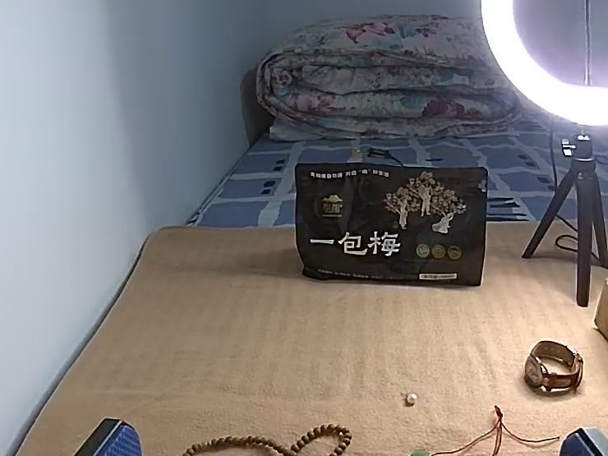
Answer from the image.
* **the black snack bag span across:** 0.145 m
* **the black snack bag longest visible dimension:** 0.234 m
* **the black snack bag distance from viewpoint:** 0.623 m
